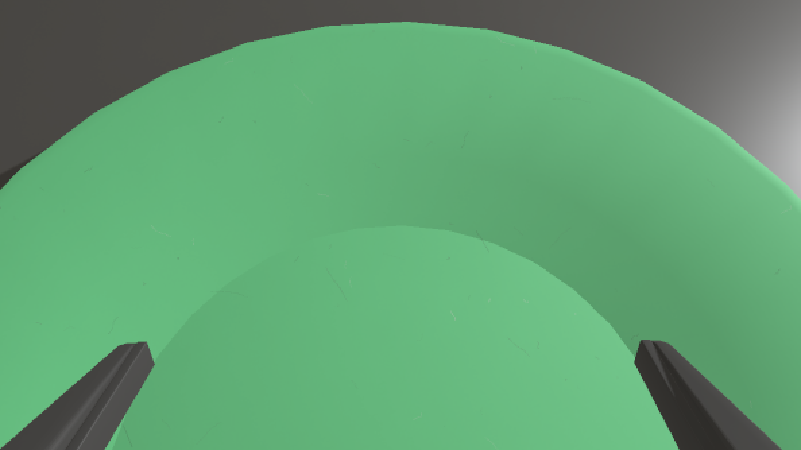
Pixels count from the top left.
Which side would I find pixel column 240, row 112 on relative to my fingers, left or right?
A. right
B. left
B
What's the distance from my viewpoint to pixel column 332, row 41?
A. 0.055 meters
B. 0.091 meters
C. 0.150 meters
C
Say whether I should move up or down, in my camera's view, to point at pixel column 240, row 112.
A. up
B. down
A
Forward distance along the tool axis, fingertips to pixel column 700, row 159?
A. 0.110 meters
B. 0.064 meters
B
How far to the left or right of where the gripper is pointing is pixel column 332, row 41 in m?
Left by 0.019 meters
